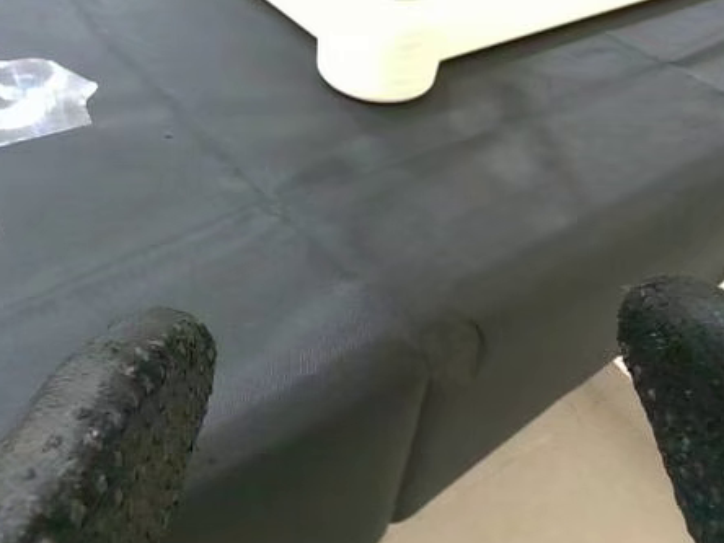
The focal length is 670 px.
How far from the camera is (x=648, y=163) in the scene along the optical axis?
0.888 feet

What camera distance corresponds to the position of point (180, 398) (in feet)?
0.283

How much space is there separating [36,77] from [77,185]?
0.068m

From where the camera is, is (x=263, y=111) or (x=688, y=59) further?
(x=688, y=59)

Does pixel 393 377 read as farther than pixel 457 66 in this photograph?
No

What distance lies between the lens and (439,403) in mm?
210

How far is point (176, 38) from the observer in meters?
0.287

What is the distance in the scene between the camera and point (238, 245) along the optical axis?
206mm

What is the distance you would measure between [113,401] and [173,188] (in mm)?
159

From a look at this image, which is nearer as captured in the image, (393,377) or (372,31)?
(393,377)

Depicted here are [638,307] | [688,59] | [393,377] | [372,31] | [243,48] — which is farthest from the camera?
[688,59]

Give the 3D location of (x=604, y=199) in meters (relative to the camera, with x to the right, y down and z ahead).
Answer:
(0.093, -0.027, 0.251)

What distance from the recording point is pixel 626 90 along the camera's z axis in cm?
30.7

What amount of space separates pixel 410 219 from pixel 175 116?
98mm

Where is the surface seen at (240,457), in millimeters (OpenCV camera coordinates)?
(-29, 45, 160)

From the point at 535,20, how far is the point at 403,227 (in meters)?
0.167

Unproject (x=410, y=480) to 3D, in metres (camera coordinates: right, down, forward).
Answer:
(0.016, 0.071, 0.222)

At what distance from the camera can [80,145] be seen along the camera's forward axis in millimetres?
228

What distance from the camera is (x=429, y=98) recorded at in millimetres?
279

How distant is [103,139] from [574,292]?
0.578ft

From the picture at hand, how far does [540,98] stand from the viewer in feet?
0.957

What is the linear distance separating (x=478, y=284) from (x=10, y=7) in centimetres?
23.7

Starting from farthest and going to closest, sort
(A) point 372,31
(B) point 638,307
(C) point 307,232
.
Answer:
1. (A) point 372,31
2. (C) point 307,232
3. (B) point 638,307
